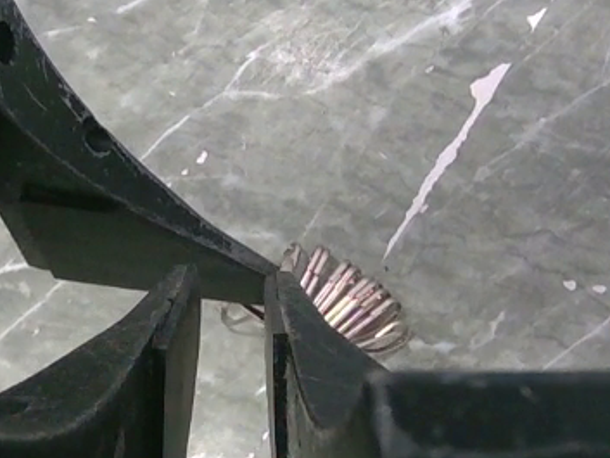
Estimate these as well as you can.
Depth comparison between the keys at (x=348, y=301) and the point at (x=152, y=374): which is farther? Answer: That's the keys at (x=348, y=301).
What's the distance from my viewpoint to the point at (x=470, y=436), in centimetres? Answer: Its depth is about 3.4 cm.
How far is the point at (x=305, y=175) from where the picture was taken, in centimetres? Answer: The point at (x=305, y=175) sits about 31.5 cm away.
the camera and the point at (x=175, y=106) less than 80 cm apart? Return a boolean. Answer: true
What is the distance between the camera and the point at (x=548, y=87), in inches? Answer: Its depth is about 11.6 in.
